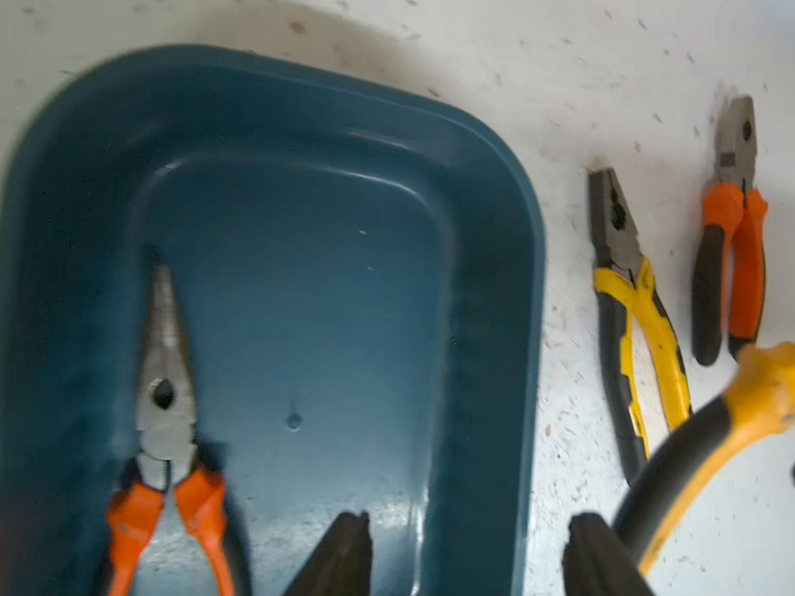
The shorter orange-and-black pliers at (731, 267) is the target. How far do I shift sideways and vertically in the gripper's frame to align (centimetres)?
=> It's 17.0 centimetres right and 5.6 centimetres down.
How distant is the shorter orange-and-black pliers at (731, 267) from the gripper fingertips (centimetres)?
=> Around 28.1 centimetres, I'd say.
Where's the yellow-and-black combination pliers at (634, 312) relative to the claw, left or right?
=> Easy: right.
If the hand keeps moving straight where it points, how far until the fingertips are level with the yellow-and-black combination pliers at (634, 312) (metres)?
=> Roughly 0.176 metres.
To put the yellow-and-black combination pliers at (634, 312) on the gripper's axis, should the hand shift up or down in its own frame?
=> It's down.
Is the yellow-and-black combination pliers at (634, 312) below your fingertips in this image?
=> No.
